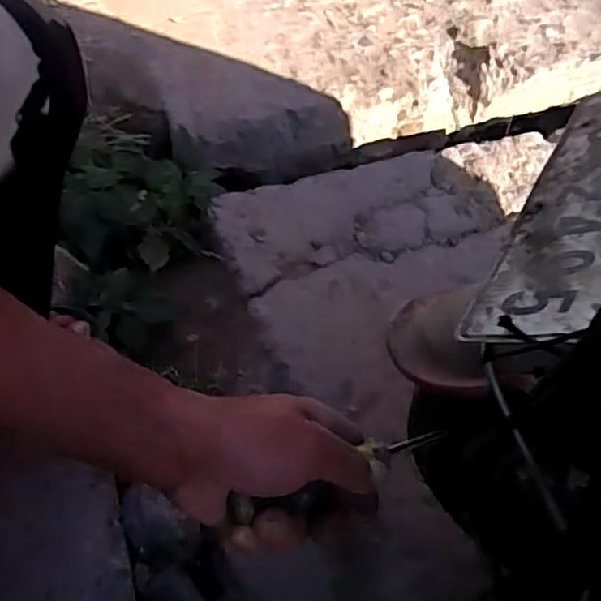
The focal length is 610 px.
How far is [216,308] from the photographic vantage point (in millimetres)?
780

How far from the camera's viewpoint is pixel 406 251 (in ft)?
2.780

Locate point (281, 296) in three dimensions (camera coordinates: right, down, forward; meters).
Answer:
(-0.026, -0.006, 0.778)

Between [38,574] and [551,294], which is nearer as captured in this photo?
[551,294]

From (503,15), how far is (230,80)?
0.592m

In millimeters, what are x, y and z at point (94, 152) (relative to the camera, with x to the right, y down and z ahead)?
(-292, -210, 836)

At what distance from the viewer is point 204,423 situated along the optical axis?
1.052 ft

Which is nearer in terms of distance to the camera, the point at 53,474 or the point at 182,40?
the point at 53,474

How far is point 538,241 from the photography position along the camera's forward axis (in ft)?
0.905

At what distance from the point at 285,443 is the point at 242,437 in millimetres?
23

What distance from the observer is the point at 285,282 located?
0.796 m

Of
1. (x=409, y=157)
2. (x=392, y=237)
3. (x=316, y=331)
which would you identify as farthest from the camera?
(x=409, y=157)

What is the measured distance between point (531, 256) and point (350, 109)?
32.54 inches

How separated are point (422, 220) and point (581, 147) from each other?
0.576 m

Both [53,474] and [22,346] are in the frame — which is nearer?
[22,346]

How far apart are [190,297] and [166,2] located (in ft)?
2.376

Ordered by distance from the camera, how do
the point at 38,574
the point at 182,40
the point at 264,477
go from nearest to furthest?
the point at 264,477
the point at 38,574
the point at 182,40

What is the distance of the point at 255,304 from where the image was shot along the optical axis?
2.531 ft

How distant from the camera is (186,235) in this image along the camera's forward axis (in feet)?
2.810

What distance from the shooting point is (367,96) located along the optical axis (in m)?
1.051

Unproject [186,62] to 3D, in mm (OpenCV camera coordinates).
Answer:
(-203, -423, 1060)

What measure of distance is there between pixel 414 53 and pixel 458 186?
1.132 ft

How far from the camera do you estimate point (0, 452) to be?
615mm
